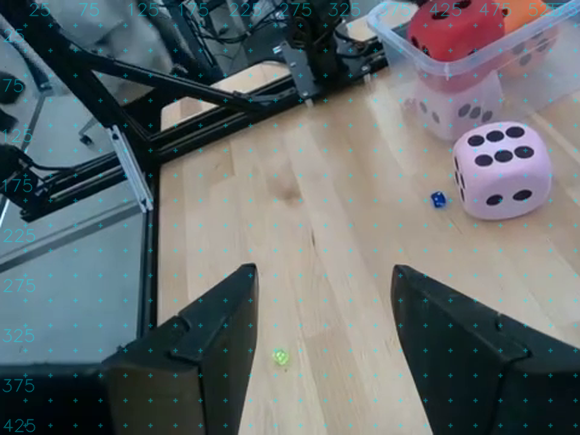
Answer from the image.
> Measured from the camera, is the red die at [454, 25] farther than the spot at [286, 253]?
No.
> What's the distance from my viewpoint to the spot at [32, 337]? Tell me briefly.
1722mm, roughly.
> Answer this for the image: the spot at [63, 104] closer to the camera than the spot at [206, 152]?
No.
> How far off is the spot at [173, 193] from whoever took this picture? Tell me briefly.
Looks like 668mm.
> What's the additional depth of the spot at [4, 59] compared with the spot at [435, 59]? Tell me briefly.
Around 3683mm, I think.
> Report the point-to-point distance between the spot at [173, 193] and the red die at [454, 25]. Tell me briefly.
Roughly 482mm.
